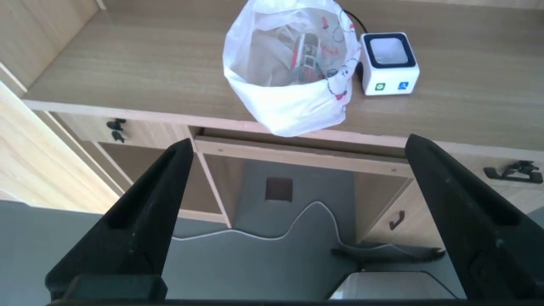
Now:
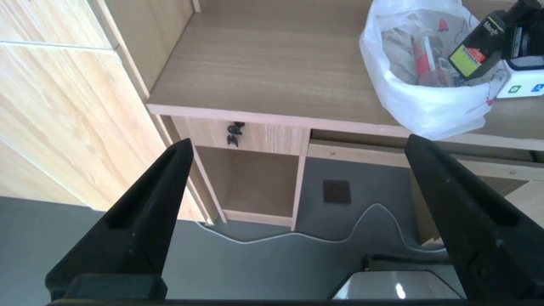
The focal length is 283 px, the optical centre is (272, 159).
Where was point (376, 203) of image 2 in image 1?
[317, 201]
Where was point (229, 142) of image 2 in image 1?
[116, 138]
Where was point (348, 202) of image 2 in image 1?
[289, 200]
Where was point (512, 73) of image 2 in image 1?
[372, 70]
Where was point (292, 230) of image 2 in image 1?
[229, 227]
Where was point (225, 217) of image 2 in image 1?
hidden
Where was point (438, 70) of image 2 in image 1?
[300, 67]
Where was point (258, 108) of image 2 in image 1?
[128, 104]
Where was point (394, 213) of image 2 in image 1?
[333, 211]
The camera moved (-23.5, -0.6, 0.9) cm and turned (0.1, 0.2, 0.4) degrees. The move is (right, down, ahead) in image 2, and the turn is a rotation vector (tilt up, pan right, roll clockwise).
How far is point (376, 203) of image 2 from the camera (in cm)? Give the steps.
Same point in image 1: (317, 201)
Lens distortion: small
Corrected for the turn = (317, 201) rotated by (-0.1, -0.2, -0.4) degrees = (316, 201)
Disparity in x = 316 - 376 = -60 px
Pixels from centre = 316 - 272 = 44 px
Depth = (focal length × move right - pixels from centre × move ahead) / disparity = (283 × (-23.5) - 44 × 0.9) / (-60) = (-6650.5 - 39.6) / (-60) = -6690.1 / (-60) = 111.5 cm
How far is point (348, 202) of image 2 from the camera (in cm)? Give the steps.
Same point in image 1: (289, 200)
Lens distortion: small
Corrected for the turn = (289, 200) rotated by (-0.1, -0.2, -0.4) degrees = (288, 200)
Disparity in x = 288 - 348 = -60 px
Pixels from centre = 288 - 272 = 16 px
Depth = (focal length × move right - pixels from centre × move ahead) / disparity = (283 × (-23.5) - 16 × 0.9) / (-60) = (-6650.5 - 14.4) / (-60) = -6664.9 / (-60) = 111.1 cm
